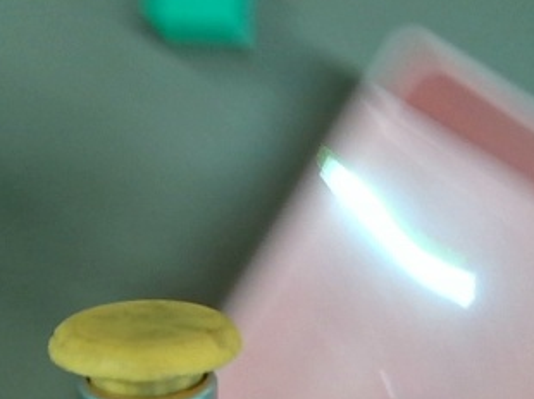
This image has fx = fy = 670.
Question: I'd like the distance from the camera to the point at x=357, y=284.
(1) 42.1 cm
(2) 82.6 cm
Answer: 1

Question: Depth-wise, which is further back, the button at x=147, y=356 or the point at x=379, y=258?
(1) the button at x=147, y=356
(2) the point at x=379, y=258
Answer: 2

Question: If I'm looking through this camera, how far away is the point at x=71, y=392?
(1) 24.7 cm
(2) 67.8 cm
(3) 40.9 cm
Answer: 3

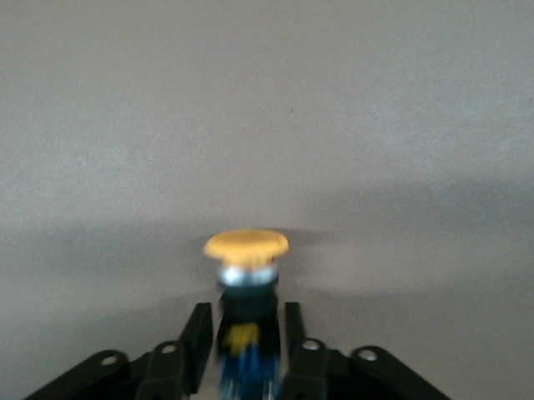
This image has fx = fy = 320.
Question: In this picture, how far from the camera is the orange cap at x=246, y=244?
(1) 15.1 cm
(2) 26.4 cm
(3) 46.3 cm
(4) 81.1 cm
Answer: 1

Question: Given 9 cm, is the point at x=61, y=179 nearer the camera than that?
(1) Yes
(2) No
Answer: 2

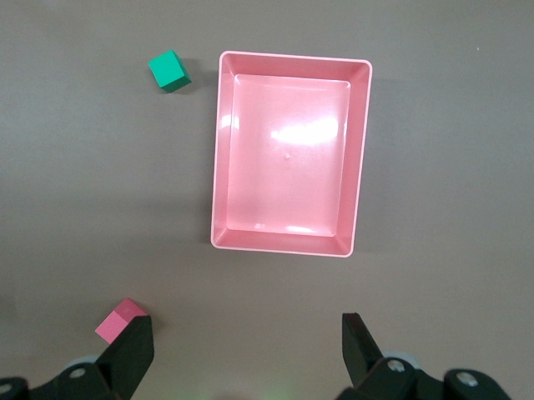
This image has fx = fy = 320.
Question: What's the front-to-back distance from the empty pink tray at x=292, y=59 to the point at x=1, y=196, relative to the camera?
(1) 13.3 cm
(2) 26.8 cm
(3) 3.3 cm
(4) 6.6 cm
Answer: 1

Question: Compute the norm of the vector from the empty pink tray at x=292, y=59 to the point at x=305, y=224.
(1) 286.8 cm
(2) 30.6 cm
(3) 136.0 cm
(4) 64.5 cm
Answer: 2

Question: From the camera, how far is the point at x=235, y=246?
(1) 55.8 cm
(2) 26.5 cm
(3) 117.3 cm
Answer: 1

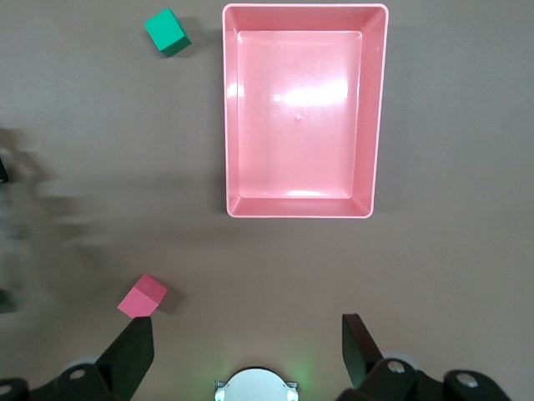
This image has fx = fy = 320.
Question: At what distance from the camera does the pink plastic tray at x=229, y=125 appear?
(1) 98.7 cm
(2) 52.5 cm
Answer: 2

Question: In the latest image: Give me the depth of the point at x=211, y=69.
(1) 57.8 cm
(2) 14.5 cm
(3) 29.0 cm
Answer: 1

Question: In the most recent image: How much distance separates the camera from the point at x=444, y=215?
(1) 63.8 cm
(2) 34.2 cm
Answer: 1

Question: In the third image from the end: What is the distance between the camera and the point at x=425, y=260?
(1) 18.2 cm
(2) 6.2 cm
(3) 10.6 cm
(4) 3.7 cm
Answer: 1

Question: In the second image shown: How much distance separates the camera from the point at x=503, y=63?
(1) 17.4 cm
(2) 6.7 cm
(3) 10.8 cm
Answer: 1

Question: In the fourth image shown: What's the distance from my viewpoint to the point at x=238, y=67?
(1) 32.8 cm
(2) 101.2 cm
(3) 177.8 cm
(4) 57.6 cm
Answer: 4

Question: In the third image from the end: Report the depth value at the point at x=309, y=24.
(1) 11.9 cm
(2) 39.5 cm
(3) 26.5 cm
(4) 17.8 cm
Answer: 4

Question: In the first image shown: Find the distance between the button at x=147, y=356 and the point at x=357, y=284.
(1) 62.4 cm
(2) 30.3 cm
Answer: 2

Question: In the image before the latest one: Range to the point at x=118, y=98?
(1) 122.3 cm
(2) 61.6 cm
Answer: 2

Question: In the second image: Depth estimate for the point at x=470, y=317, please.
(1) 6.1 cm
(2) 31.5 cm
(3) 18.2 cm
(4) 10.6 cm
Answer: 3

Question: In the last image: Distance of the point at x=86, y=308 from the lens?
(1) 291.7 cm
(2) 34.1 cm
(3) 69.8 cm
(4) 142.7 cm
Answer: 3

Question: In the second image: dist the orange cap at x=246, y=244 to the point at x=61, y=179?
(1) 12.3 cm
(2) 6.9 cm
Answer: 1

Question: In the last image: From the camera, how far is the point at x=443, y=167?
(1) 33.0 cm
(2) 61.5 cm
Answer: 2

